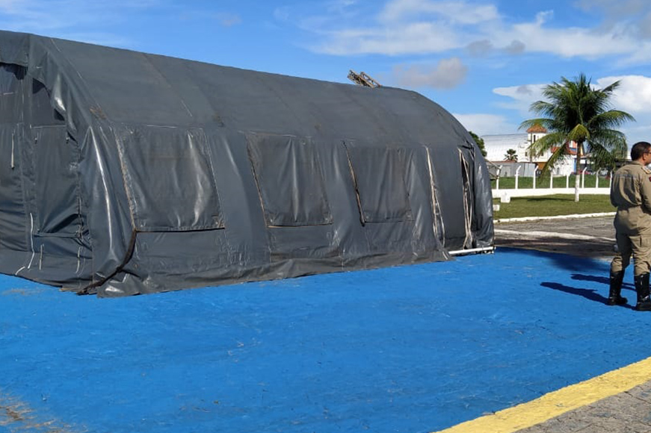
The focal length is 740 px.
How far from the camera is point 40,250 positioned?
1118cm

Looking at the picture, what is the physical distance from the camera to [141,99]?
10972mm

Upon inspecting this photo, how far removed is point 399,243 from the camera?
13.1 metres

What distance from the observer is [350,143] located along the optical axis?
42.5ft

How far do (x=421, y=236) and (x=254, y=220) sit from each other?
11.8ft

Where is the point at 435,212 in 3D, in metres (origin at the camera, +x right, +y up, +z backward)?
(2.07, 0.08, -13.84)

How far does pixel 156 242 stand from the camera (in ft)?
33.5

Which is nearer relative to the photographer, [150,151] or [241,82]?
[150,151]

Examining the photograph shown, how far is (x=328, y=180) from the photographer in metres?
12.4

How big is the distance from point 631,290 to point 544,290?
46.6 inches

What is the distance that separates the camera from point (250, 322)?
26.4 ft

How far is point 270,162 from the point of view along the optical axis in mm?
11756

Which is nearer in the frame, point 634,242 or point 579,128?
point 634,242

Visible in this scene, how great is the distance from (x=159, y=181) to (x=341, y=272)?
3288mm

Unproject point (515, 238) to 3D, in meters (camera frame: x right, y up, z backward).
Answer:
(4.68, -0.54, -18.10)

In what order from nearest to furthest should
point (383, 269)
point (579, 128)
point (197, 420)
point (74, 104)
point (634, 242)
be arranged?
point (197, 420) < point (634, 242) < point (74, 104) < point (383, 269) < point (579, 128)

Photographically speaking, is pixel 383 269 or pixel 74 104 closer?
pixel 74 104

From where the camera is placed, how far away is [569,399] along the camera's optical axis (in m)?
5.31

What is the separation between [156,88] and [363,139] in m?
3.81

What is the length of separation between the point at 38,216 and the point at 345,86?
6524 millimetres

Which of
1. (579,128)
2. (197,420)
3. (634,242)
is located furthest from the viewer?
(579,128)

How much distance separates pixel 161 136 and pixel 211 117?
3.67 ft

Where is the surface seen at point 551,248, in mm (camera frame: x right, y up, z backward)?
(4829, -693, -15633)
